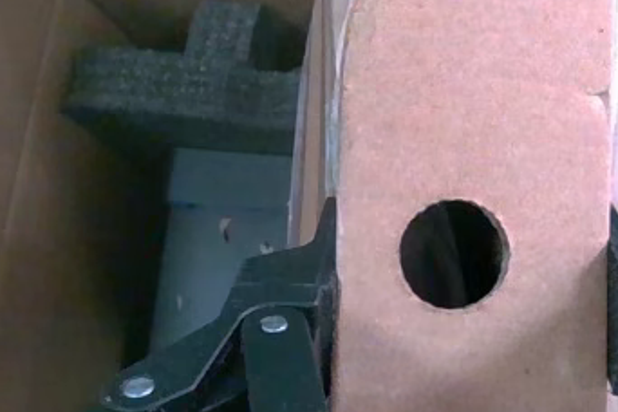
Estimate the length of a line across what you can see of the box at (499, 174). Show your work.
Actual size: about 4.8 cm
Edge pixels: (340, 172), (610, 177)
Apparent size = sqrt((610 - 340)^2 + (177 - 172)^2) = 270 px
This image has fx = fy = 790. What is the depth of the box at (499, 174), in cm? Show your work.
Distance = focal length * actual size / apparent size = 790 * 4.8 / 270 = 14.0 cm
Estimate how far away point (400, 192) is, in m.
0.139
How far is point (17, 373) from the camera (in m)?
0.480
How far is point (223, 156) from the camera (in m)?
0.559
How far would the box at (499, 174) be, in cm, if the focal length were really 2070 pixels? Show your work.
Distance = focal length * actual size / apparent size = 2070 * 4.8 / 270 = 36.8 cm
